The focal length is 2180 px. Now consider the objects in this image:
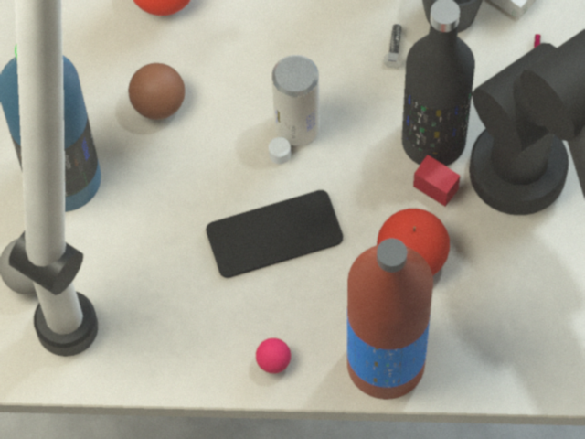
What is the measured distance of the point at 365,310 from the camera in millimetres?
2210

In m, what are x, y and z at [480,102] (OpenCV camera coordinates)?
(0.203, -0.126, 2.360)

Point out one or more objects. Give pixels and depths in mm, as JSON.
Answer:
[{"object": "cylinder", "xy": [280, 150], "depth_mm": 2526}, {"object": "ball", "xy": [156, 91], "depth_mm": 2514}]

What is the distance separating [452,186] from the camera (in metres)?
2.487

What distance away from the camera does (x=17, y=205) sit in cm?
252.7

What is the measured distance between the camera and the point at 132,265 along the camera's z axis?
2.493 metres

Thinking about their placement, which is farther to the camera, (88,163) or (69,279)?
(88,163)

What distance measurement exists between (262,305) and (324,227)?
0.116 meters

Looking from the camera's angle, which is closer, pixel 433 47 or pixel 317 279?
pixel 433 47

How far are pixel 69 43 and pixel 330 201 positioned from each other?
0.379 metres

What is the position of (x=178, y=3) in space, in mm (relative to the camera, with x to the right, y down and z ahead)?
(-135, -256, 2581)

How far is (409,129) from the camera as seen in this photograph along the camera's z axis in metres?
2.481

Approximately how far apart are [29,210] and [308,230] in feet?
1.406

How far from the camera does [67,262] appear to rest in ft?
7.390

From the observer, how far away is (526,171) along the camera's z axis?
2453 mm

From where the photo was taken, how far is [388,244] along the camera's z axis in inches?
84.98

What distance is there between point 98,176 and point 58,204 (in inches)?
13.78
